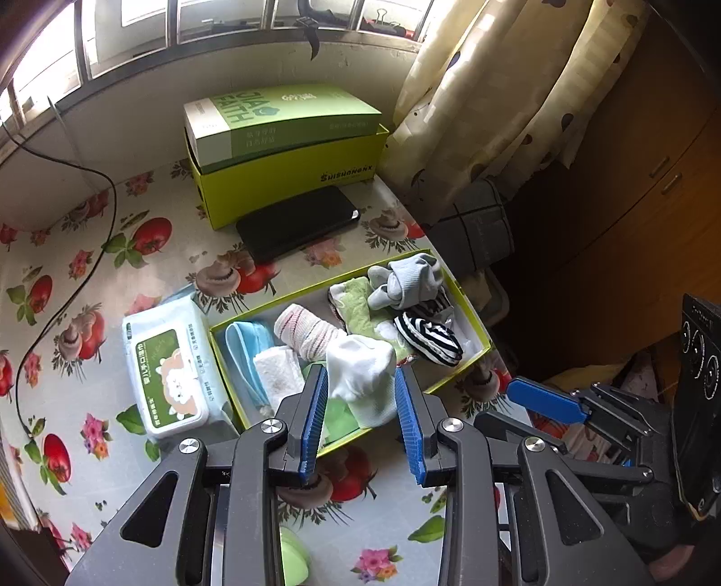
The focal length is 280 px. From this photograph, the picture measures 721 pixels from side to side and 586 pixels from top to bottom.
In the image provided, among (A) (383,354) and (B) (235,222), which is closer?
(A) (383,354)

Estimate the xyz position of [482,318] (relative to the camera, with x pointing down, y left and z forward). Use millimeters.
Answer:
(47, -365, 763)

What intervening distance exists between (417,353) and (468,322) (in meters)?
0.10

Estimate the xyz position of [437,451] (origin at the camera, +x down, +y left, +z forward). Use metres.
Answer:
(0.045, -0.024, 0.072)

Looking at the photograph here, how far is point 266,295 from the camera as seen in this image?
31.0 centimetres

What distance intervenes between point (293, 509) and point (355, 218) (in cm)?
37.1

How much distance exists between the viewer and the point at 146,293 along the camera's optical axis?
27.1 cm

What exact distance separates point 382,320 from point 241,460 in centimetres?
24.0

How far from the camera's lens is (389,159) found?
1.403ft

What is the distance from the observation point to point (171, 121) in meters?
0.28

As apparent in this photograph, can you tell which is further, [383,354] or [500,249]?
[500,249]

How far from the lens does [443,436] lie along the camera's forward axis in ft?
0.25

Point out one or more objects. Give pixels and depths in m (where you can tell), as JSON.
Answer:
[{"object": "curtain", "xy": [496, 90], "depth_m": 0.306}, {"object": "black cable", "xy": [81, 286]}, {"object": "green towel", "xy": [356, 302], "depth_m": 0.282}, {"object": "black-and-white striped sock", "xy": [428, 338], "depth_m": 0.272}, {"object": "white cloth", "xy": [277, 370], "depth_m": 0.232}, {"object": "black case", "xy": [298, 221], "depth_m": 0.353}]

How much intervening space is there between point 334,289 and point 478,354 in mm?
189

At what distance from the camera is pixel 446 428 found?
7.7 cm

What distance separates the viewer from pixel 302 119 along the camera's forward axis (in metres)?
0.26

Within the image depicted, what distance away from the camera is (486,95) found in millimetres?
317

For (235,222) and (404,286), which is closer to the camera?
(404,286)
